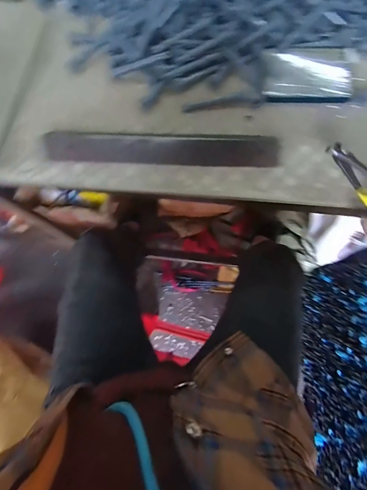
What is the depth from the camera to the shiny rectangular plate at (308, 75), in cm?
42.7
